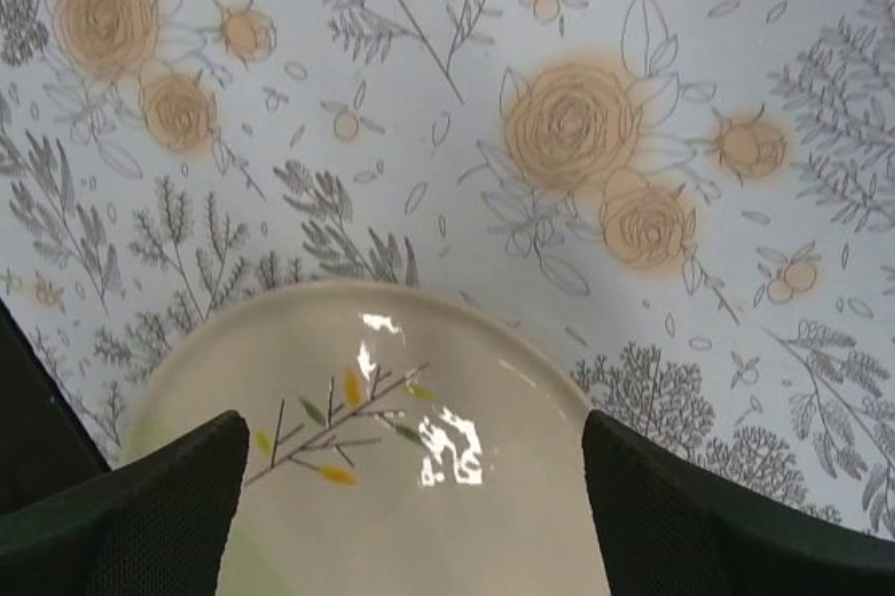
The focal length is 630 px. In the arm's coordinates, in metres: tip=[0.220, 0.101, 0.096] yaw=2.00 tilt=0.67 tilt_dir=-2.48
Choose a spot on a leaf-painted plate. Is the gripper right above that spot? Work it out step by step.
Leaf-painted plate: pixel (412, 577)
Where the gripper would land: (458, 342)
Gap right in the picture ≈ -0.018 m
Gap up in the picture ≈ -0.102 m
Picture right, in the arm's axes = (cos(yaw), sin(yaw)) = (cos(2.00), sin(2.00)) = (-0.416, 0.909)
Picture up, in the arm's axes = (-sin(yaw), cos(yaw)) = (-0.909, -0.416)
Move = gap right × picture right + gap up × picture up = -0.018 × (-0.416, 0.909) + (-0.102) × (-0.909, -0.416) = (0.100, 0.026) m
Goal = tip + move = (0.220, 0.101) + (0.100, 0.026) = (0.320, 0.127) m
Length of the move = √(0.100² + 0.026²) = 0.103 m
Lined up (within 0.02 m)? 0.103 ≥ 0.02, so no
